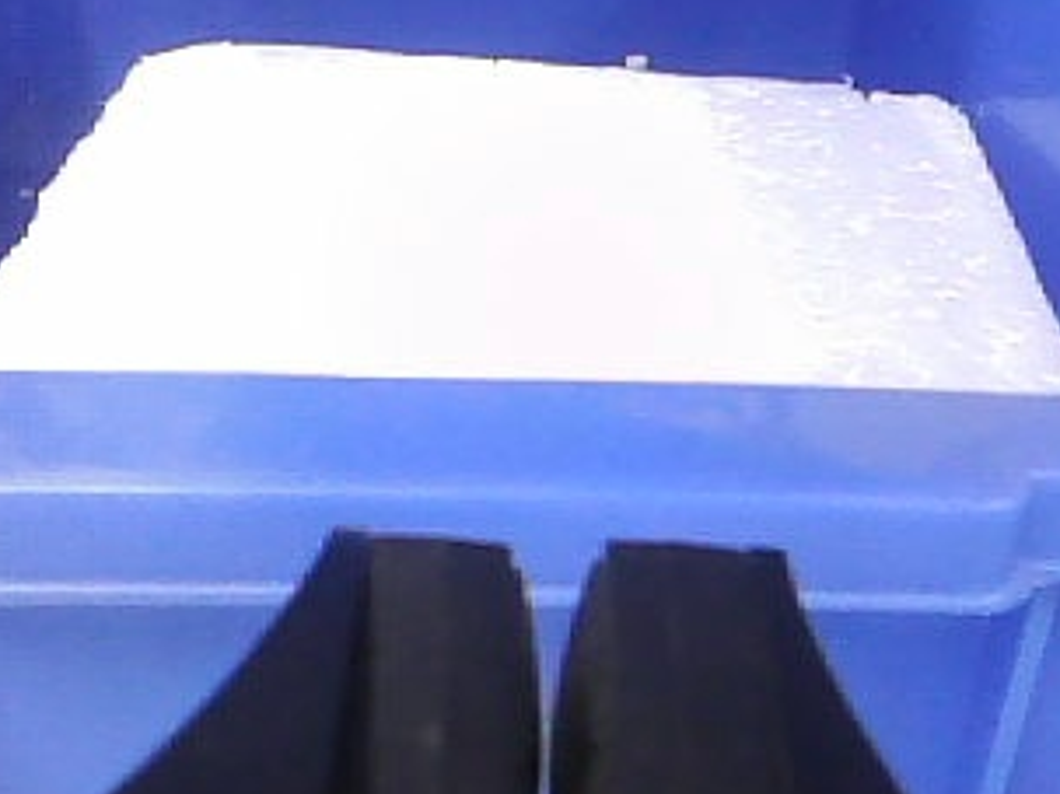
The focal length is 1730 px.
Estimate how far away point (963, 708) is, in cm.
21.4
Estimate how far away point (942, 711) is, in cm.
21.4
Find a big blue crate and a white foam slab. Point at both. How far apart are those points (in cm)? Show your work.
Big blue crate: pixel (477, 466), depth ≈ 17.6 cm
White foam slab: pixel (526, 218), depth ≈ 43.1 cm
Offset in the image plane ≈ 3.5 cm
Depth offset = 43.1 − 17.6 = 25.5 cm
Total distance = √(offset in the image plane² + depth offset²) = √(3.5² + 25.5²) = 25.7 cm
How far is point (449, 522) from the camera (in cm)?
17.5
